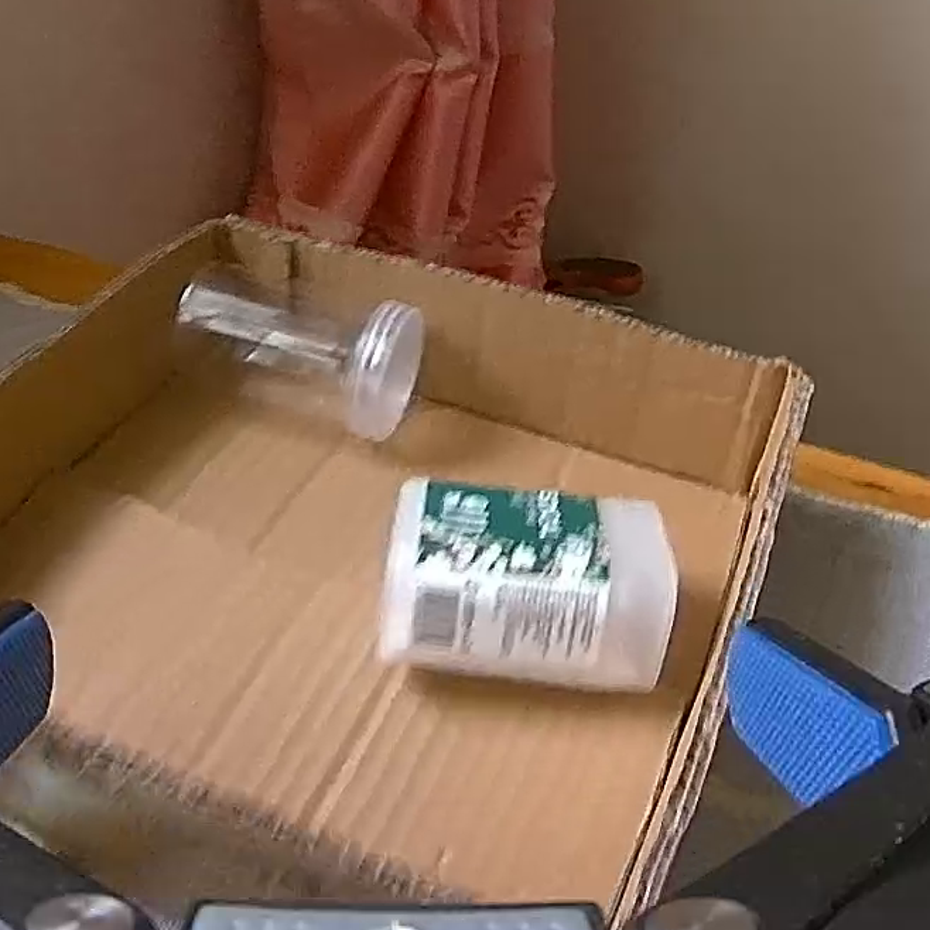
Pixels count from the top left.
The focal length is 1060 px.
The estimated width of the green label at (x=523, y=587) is 55 mm.
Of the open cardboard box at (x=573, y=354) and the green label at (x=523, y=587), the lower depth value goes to the green label.
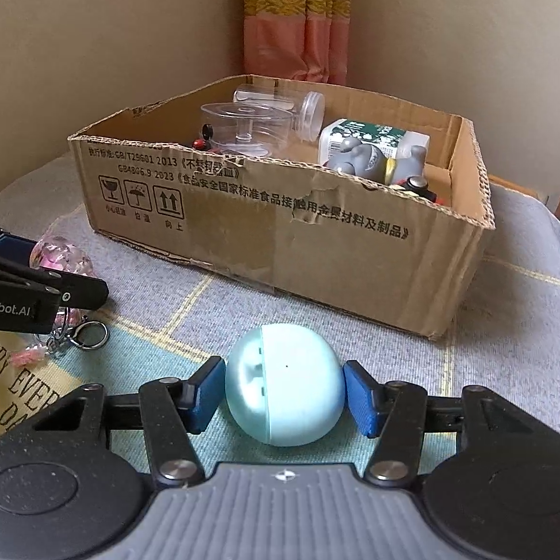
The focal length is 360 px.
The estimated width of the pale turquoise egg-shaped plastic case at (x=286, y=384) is 44 mm.
